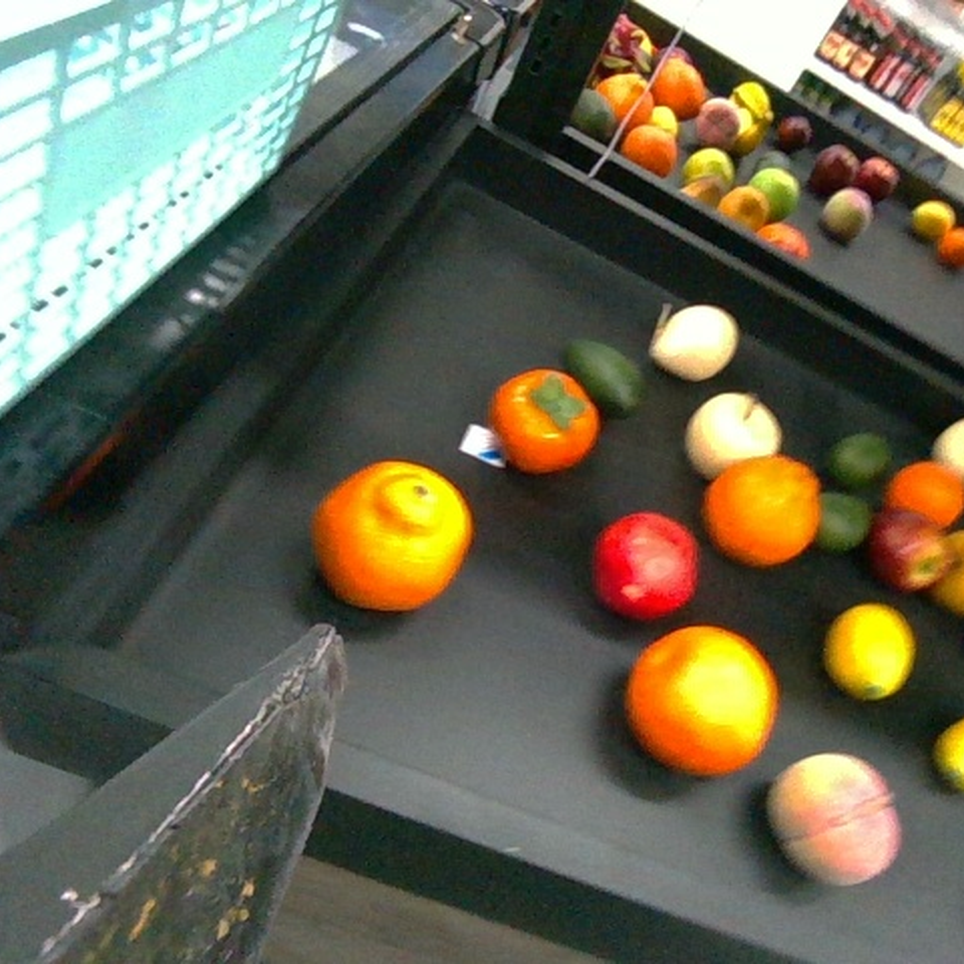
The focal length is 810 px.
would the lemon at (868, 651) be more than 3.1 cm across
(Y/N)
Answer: Y
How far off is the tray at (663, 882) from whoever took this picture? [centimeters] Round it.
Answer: About 43 cm.
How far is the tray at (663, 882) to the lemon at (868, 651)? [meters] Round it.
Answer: Just about 0.30 m.
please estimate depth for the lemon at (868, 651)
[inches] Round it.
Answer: The camera is 26 in from the lemon at (868, 651).
